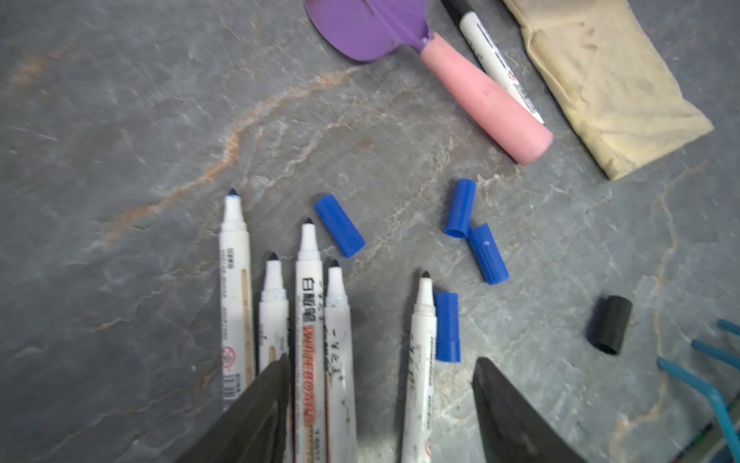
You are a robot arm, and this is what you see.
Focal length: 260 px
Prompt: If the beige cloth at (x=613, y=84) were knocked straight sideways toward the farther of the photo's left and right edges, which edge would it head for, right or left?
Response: left

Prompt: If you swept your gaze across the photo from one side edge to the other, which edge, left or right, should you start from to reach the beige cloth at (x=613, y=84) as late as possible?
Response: left

